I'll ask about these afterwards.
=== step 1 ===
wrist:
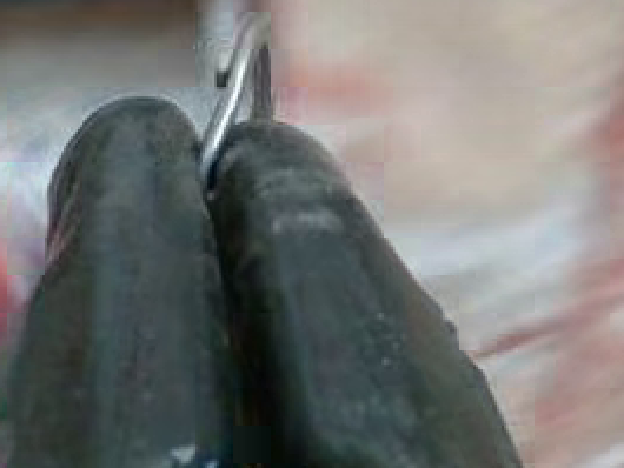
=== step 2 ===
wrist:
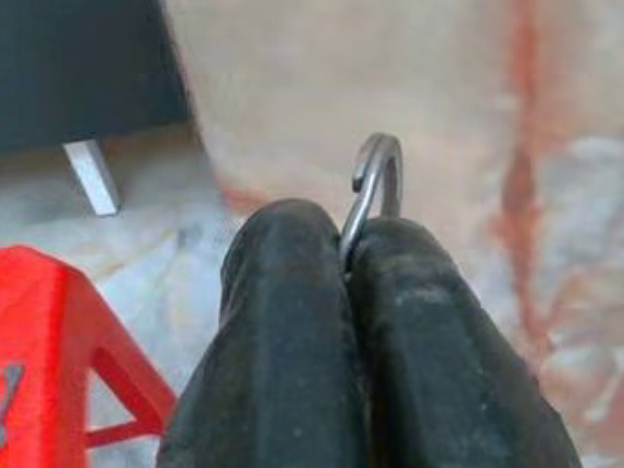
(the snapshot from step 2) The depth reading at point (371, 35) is 29 centimetres.
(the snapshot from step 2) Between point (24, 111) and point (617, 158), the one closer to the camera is point (617, 158).
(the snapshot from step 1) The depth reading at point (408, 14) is 30 centimetres.
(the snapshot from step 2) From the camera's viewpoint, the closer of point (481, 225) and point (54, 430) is point (481, 225).
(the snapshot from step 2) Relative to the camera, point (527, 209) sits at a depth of 36 centimetres.
